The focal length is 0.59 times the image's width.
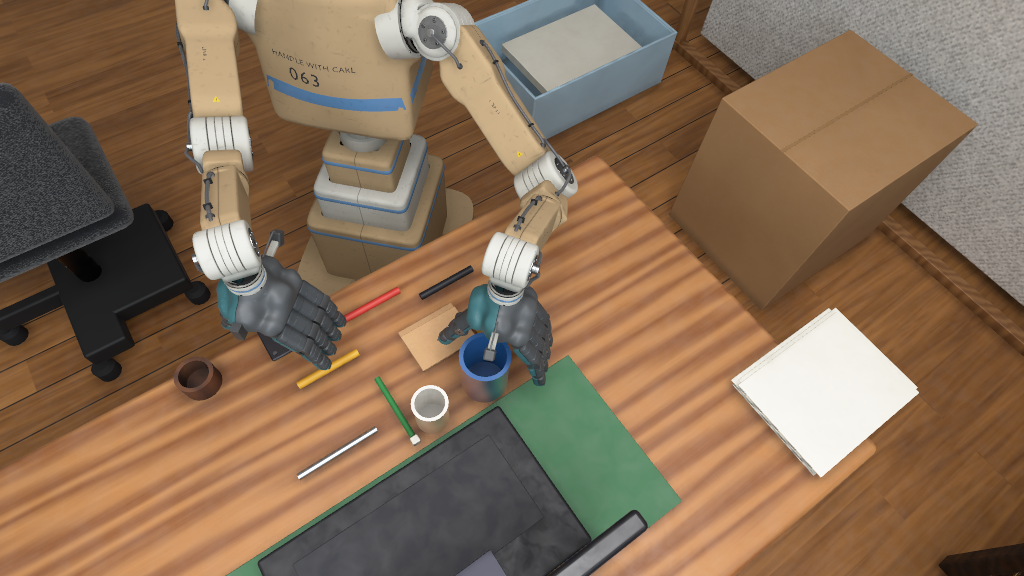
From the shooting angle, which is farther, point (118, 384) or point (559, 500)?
point (118, 384)

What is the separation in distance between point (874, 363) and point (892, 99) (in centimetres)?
105.0

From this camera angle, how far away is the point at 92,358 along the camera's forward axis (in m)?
1.880

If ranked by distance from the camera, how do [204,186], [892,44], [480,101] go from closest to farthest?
[204,186] → [480,101] → [892,44]

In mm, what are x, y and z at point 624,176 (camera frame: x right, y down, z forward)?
(450, -446, 2471)

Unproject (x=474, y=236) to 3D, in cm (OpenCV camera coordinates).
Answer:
(-8.6, -11.7, 140.8)

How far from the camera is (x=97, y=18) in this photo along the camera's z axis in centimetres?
276.5

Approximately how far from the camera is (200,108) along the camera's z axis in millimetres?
1091

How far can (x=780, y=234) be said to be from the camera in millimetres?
1937

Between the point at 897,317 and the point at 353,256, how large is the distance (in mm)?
1903

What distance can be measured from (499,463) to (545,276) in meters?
0.427

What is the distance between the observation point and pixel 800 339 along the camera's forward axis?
1295mm

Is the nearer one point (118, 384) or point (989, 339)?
point (118, 384)

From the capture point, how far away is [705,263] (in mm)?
2287

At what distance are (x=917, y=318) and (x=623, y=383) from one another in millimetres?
1566

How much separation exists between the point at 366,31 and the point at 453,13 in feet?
0.587

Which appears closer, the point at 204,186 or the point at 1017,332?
the point at 204,186

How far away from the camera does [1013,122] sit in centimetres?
191.2

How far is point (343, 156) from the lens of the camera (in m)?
1.554

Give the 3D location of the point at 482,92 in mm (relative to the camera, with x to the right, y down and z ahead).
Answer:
(-57, -376, 1187)

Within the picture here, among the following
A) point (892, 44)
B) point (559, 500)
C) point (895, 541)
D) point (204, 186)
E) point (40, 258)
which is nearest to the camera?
point (204, 186)

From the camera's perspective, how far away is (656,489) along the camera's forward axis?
1.148 meters

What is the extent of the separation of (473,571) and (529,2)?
2.256m
